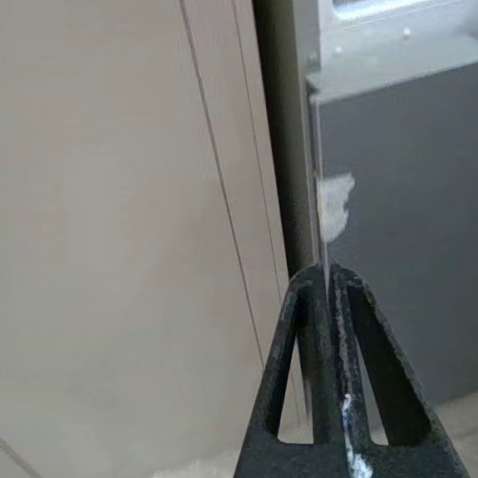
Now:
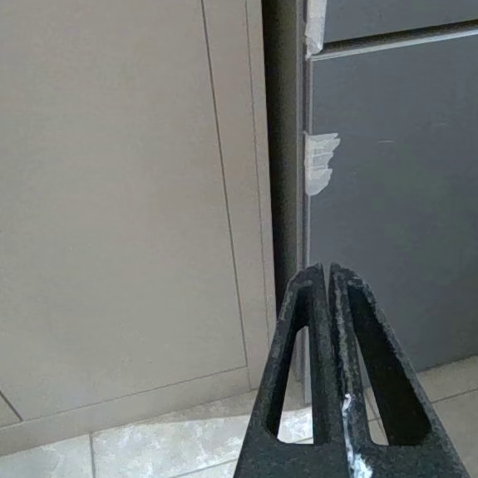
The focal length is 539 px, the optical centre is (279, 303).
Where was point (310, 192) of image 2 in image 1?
[326, 236]
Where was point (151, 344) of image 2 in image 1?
[170, 398]
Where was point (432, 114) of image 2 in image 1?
[453, 143]
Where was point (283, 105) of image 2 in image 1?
[290, 146]
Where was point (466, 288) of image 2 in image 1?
out of view
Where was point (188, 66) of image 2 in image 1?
[183, 118]
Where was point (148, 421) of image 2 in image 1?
[174, 471]
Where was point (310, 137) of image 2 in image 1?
[321, 180]
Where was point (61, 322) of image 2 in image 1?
[74, 386]
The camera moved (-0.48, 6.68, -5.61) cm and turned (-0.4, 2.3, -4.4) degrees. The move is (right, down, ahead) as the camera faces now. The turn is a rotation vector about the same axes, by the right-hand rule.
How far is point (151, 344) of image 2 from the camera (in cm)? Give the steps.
Match in image 1: (170, 398)
Lens distortion: small
Without the rotation = (170, 398) rotated by (0.4, -2.3, 4.4) degrees = (141, 385)
Disparity in y = 385 - 344 = 41 px
Pixels from centre = 385 - 303 = 82 px
Depth = (focal length * move down - pixels from centre * move ahead) / disparity = (539 * 6.68 - 82 * (-5.61)) / 41 = (3600.52 - (-460.02)) / 41 = 4060.54 / 41 = 99.0 cm
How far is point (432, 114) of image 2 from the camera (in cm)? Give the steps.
Match in image 1: (453, 143)
Lens distortion: small
Without the rotation = (453, 143) rotated by (0.4, -2.3, 4.4) degrees = (441, 154)
Disparity in y = 154 - 114 = 40 px
Pixels from centre = 154 - 303 = -149 px
Depth = (focal length * move down - pixels from centre * move ahead) / disparity = (539 * 6.68 - (-149) * (-5.61)) / 40 = (3600.52 - 835.89) / 40 = 2764.63 / 40 = 69.1 cm
